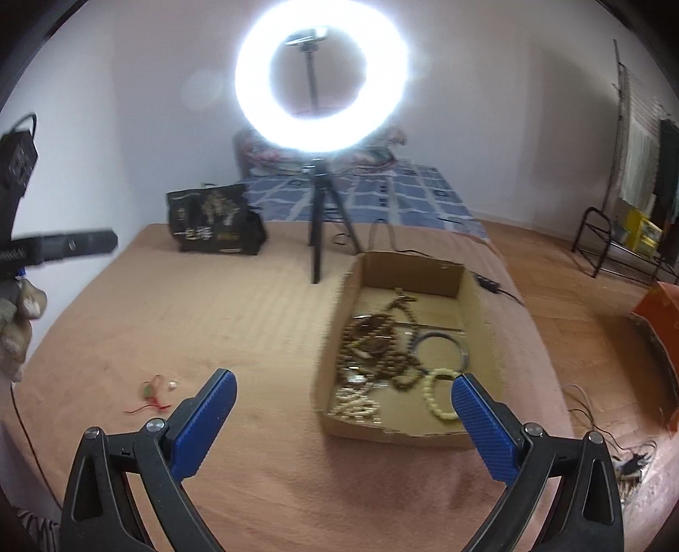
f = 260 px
(1) I want to know how far the spot at (310, 252) is from the camera.
Solution: approximately 20.4 inches
(2) If you measured straight from the spot at (178, 131) to the spot at (136, 370) with a ruler, what would you get?
Solution: approximately 33.1 inches
(3) Need depth of the spot at (133, 279) from the camera.
Solution: approximately 17.7 inches
(4) Depth to the spot at (361, 170), please.
Solution: approximately 43.0 inches
(5) Is the spot at (495, 312) nearer the camera than the spot at (479, 414) is? True or false?
Solution: false
